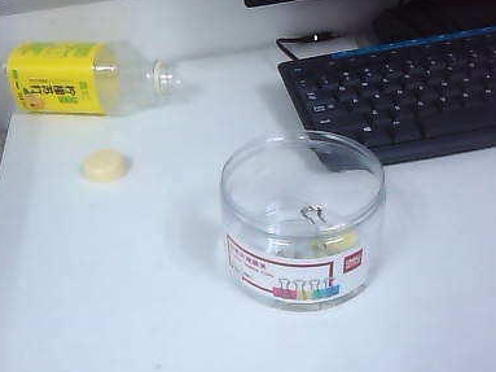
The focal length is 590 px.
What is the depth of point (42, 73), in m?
0.536
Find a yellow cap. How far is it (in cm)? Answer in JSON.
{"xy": [102, 165], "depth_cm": 47.9}
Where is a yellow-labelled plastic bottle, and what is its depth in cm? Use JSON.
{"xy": [56, 78], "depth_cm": 53.6}
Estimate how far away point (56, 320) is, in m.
0.371
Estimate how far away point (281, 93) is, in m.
0.569
